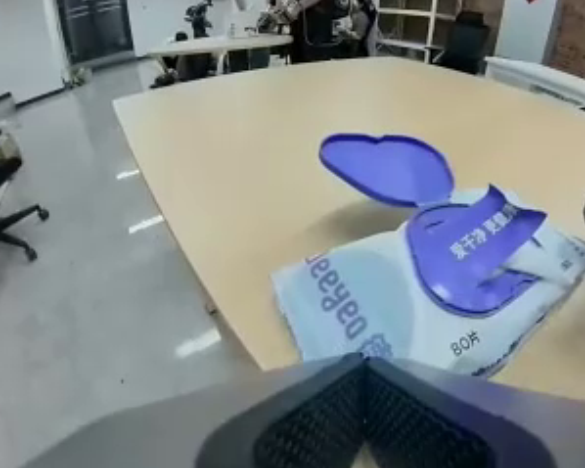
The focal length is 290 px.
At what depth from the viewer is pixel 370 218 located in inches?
9.71

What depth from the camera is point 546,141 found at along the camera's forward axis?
0.369 m

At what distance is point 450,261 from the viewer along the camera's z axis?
0.449 feet

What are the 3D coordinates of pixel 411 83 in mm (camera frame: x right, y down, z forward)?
(294, -391, 657)

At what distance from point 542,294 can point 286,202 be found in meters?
0.217

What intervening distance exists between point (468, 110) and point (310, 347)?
22.19 inches

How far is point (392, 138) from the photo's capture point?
8.70 inches

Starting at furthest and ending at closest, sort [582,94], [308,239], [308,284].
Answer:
[582,94] → [308,239] → [308,284]

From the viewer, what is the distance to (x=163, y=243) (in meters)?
1.488

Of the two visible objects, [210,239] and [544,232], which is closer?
[544,232]

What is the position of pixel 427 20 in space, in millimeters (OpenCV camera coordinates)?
(1843, -3155, 3379)

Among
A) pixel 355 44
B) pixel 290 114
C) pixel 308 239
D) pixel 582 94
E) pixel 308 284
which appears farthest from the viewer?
pixel 355 44

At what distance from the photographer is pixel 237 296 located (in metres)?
0.196

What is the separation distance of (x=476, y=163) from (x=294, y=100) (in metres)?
0.353

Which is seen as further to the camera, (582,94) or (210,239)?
(582,94)

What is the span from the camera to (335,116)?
0.455m

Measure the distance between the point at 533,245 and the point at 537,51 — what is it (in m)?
3.455

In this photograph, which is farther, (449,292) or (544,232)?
(544,232)

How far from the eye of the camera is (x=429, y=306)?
127mm

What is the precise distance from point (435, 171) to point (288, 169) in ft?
0.549

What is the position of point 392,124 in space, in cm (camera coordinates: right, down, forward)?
(15.1, -17.2, 42.1)

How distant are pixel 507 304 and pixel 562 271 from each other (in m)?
0.058

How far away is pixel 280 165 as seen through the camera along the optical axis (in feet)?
1.085
